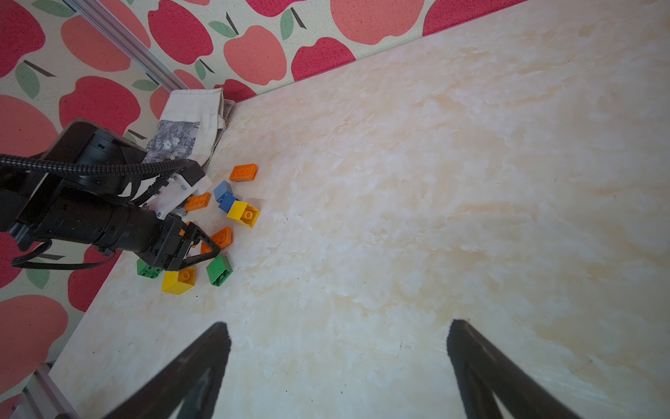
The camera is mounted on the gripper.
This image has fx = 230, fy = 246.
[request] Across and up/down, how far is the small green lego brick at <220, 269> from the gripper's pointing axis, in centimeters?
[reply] You'd move 19.2 cm left and 17.3 cm down.
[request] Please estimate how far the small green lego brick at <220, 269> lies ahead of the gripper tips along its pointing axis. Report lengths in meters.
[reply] 0.230 m along the approach axis.
